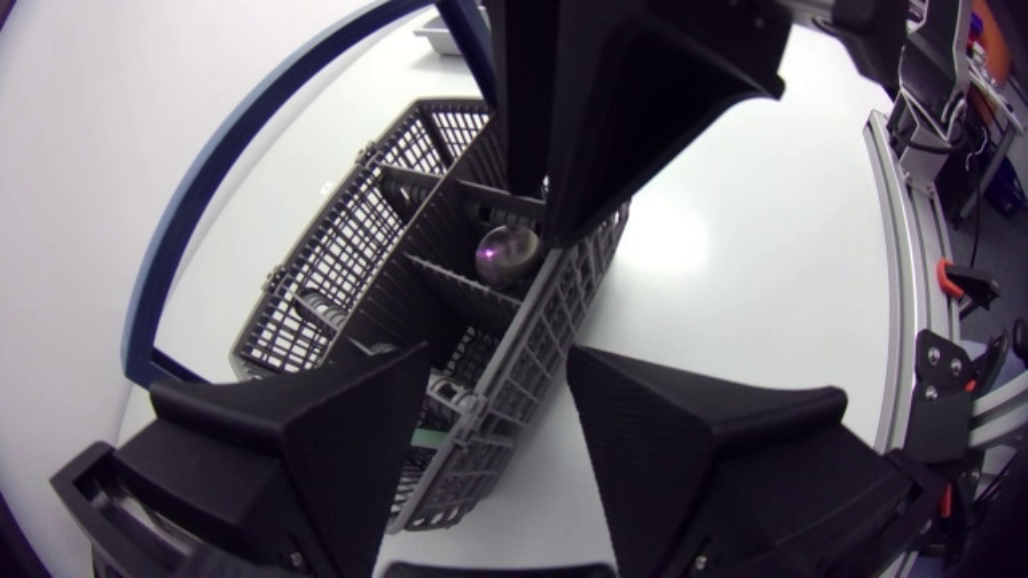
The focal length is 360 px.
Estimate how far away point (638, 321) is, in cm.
23.8
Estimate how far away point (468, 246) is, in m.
0.22
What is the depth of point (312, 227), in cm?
20.3
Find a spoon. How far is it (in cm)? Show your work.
Pixel: (506, 254)
Edge pixels: (494, 228), (520, 280)
Span in the image = √((520 − 494)² + (280 − 228)²) = 58 px
True span ≈ 2.3 cm
Distance from the camera = focal length × true span / span in the image = 360 × 2.3 / 58 = 14.3 cm
